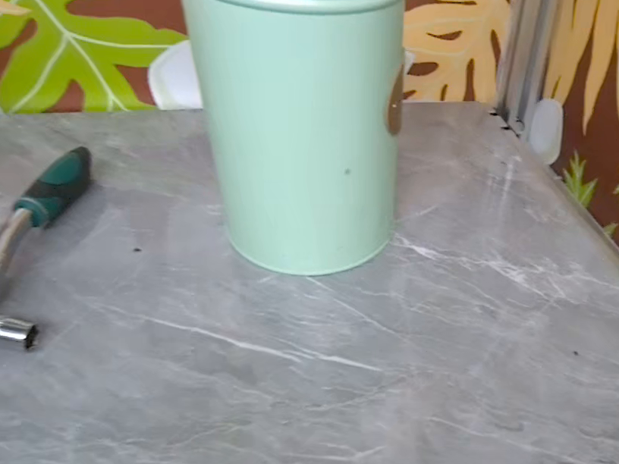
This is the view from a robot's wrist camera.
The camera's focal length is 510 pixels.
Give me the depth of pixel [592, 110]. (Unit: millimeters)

415 mm

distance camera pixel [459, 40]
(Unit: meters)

0.500 m

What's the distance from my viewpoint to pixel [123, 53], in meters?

0.485 m

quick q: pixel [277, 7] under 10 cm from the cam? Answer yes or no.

no

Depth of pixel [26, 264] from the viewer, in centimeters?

32.7 cm

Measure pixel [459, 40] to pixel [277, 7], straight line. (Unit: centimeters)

32.5 cm

